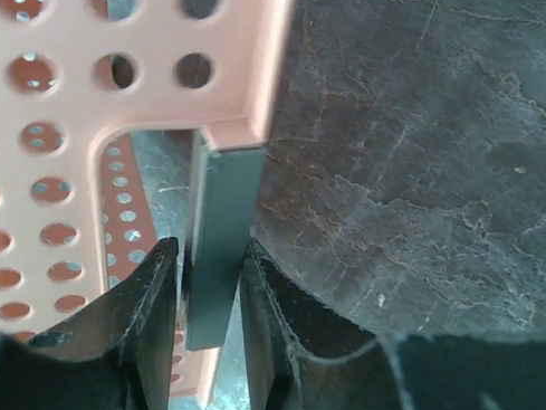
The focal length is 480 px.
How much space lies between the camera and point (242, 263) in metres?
0.132

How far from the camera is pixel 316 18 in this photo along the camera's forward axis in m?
0.249

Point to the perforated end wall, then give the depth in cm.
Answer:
[66, 67], 9.7 cm

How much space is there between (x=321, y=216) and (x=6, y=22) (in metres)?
0.172

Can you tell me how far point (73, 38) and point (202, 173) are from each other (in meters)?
0.042

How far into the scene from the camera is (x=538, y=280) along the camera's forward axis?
0.179 metres

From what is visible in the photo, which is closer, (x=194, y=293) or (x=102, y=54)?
(x=102, y=54)

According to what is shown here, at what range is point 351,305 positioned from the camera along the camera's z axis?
0.224 m

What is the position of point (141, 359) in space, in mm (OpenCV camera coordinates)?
(-21, 25, 77)

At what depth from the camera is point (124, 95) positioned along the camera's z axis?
106 millimetres

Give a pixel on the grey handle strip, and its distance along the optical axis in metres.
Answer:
[224, 225], 0.125 metres

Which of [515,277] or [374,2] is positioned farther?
[374,2]

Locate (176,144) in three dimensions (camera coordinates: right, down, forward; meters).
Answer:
(-0.064, -0.040, 0.313)

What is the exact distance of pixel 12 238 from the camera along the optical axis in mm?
124

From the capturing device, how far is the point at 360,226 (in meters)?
0.224

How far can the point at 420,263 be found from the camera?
20.6 centimetres

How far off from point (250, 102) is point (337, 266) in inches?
5.11

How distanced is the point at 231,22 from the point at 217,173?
0.113ft

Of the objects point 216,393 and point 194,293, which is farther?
point 216,393
